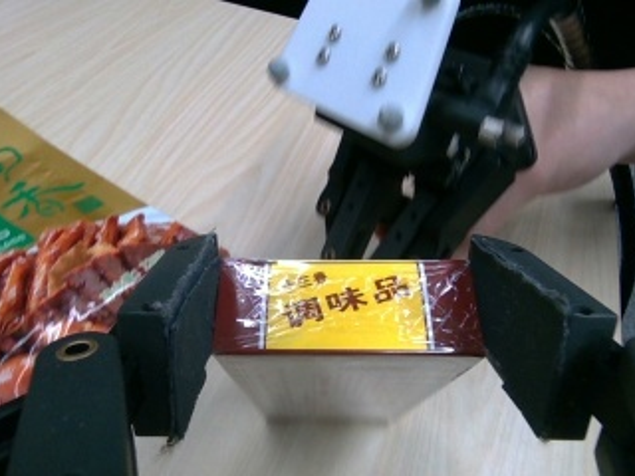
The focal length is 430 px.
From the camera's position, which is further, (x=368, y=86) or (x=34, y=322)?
(x=34, y=322)

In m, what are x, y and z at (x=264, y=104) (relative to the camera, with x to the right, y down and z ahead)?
(-0.042, -0.107, 0.345)

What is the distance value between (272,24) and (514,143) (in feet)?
1.219

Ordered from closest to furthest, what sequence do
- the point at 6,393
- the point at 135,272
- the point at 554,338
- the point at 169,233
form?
the point at 554,338
the point at 6,393
the point at 135,272
the point at 169,233

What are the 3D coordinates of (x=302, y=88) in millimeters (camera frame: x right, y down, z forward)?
(-4, -43, 123)

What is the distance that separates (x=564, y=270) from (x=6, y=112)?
404mm

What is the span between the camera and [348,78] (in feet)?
0.385

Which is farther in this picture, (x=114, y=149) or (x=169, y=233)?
(x=114, y=149)

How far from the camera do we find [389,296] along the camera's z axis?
0.292 feet

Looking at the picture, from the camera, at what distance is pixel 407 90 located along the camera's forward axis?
10.9 cm

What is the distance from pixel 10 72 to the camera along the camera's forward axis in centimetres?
35.1

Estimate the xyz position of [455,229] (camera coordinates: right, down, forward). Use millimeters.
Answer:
(52, -3, 166)

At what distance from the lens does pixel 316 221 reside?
10.68 inches

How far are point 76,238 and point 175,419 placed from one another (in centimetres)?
20.2

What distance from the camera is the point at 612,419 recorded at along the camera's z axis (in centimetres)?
6.8

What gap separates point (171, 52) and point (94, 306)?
0.871 feet

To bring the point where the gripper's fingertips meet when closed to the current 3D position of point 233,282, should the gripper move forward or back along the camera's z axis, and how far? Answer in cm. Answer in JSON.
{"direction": "back", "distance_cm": 2.3}

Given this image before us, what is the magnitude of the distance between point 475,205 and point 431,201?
1.6cm

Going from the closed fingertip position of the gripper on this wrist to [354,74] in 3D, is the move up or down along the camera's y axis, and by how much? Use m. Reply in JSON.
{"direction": "up", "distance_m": 0.052}

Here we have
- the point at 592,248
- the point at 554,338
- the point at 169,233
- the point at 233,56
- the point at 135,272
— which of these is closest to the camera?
the point at 554,338

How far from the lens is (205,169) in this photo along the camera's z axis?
29.3cm

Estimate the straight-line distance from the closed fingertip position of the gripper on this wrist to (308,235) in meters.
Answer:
0.151

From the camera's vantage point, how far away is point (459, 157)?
155mm

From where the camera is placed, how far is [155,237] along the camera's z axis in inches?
9.78

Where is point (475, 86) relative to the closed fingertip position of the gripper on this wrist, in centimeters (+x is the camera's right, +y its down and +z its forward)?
(4.1, -5.3, 1.6)

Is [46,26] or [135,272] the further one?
[46,26]

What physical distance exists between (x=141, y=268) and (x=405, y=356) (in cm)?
18.3
